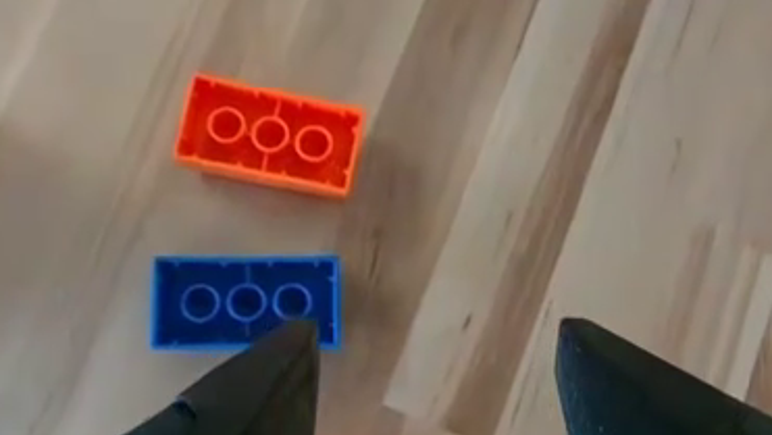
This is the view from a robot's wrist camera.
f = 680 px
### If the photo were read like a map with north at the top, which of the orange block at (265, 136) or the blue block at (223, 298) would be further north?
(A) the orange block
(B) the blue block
A

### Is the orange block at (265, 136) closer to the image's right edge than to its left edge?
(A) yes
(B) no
B

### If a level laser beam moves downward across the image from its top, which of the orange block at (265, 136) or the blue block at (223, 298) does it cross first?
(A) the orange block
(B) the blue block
A

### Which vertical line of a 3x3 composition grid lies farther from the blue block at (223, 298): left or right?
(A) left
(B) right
B

